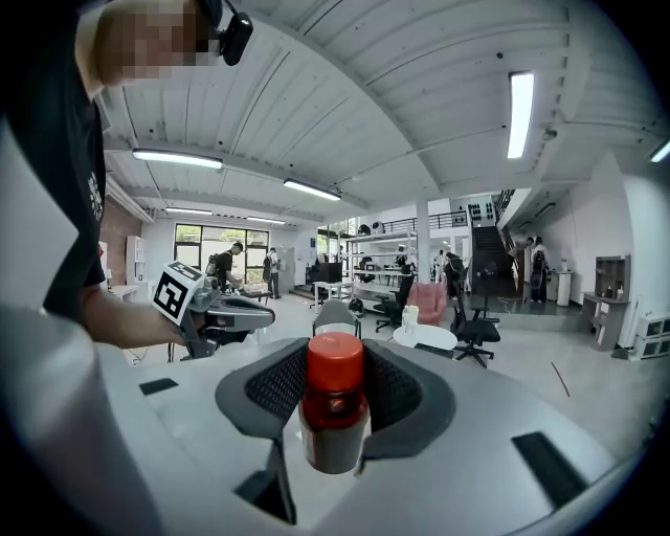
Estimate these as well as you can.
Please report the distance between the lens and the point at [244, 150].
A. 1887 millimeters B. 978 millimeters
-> A
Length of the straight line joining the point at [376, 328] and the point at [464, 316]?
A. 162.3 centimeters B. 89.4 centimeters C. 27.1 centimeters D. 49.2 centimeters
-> A
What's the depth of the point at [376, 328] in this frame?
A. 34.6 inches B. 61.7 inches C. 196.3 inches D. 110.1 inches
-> D
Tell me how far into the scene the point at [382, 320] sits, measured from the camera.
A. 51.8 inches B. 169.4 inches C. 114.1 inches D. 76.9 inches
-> C
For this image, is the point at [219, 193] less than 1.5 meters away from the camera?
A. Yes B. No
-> B
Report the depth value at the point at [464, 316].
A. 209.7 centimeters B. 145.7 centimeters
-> B
